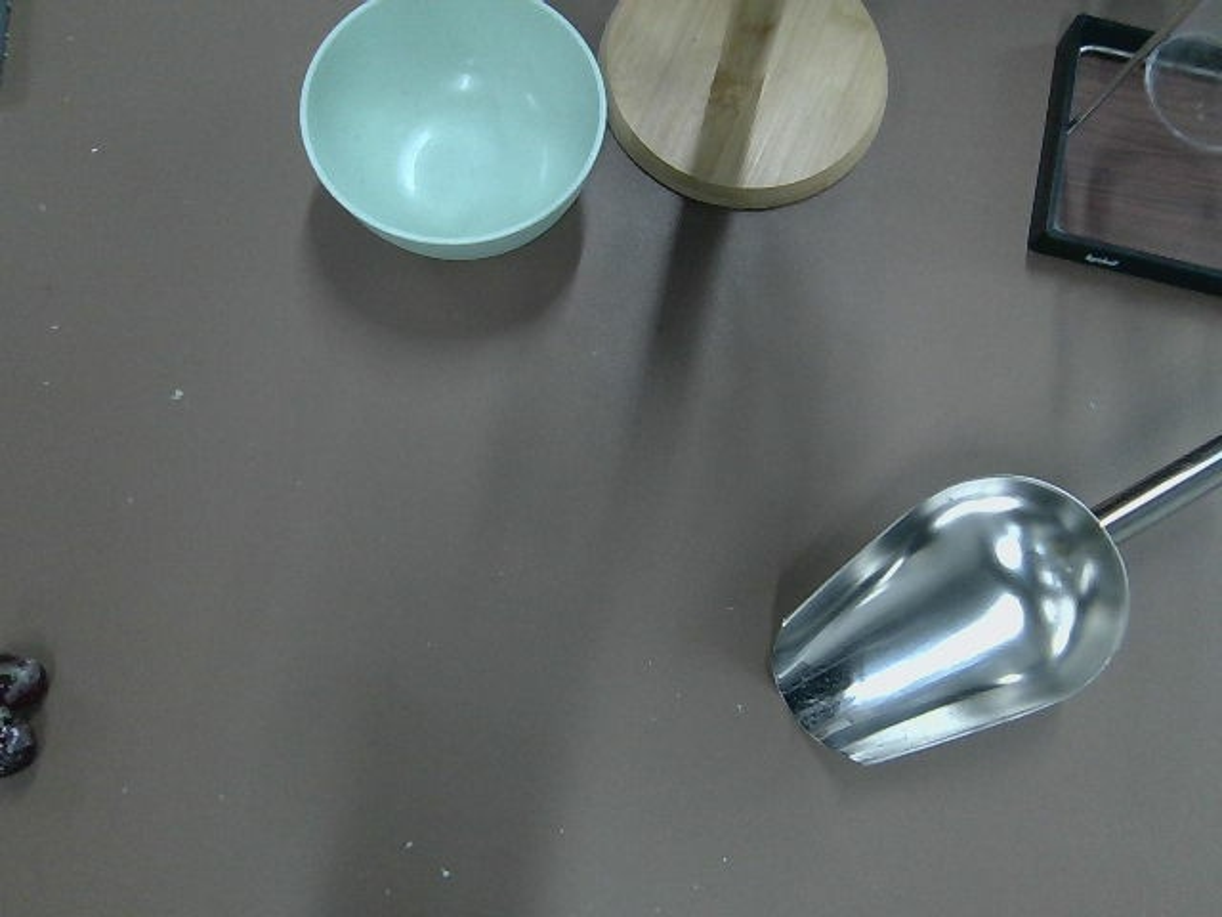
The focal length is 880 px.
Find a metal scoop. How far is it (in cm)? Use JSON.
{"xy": [982, 610], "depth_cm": 38.0}
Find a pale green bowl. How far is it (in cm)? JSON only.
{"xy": [455, 113], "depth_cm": 43.8}
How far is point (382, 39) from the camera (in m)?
0.411
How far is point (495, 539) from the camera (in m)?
0.403
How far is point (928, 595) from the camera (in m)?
0.380
